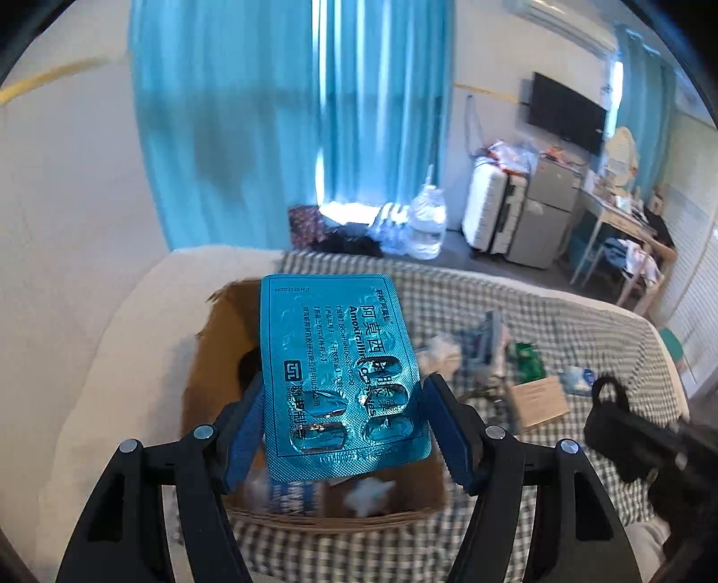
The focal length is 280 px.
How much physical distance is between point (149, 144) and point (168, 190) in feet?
0.52

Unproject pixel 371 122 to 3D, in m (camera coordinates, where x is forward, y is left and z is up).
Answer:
(1.658, -0.160, 1.326)

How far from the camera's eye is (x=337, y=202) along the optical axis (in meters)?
2.12

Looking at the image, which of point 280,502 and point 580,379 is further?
point 580,379

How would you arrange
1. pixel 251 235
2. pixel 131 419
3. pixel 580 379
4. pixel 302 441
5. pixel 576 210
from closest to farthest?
pixel 302 441 → pixel 131 419 → pixel 580 379 → pixel 251 235 → pixel 576 210

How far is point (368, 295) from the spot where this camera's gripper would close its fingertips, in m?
0.04

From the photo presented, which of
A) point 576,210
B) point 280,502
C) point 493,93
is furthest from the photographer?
point 576,210

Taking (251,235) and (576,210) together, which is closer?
(251,235)

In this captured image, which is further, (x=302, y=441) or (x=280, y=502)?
(x=280, y=502)

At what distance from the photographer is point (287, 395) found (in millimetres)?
100

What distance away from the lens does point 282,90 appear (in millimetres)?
1118

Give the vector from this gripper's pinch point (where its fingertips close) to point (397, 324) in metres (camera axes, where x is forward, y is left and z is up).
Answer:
(-0.004, -0.023, 0.027)

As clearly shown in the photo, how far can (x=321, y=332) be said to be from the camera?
117 mm

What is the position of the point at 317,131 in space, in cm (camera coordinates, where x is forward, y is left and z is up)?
(167.8, 22.8, 125.2)

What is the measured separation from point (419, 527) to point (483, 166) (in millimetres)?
1833

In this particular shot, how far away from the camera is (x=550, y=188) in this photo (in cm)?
127.3

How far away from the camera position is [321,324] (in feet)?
0.39

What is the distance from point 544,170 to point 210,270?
1811 millimetres

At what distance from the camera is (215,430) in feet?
0.24

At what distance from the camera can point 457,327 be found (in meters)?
0.46

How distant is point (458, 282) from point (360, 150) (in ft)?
5.67

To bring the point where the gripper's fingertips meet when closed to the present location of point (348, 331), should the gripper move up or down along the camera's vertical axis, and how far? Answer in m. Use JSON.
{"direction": "up", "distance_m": 0.024}

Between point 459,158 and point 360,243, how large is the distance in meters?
0.99

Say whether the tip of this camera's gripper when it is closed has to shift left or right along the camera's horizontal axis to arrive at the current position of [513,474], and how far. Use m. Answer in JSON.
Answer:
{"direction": "right", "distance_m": 0.043}

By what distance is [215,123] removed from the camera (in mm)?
680

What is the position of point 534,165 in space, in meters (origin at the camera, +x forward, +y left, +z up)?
(1.233, -1.130, 0.862)

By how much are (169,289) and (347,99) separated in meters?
1.82
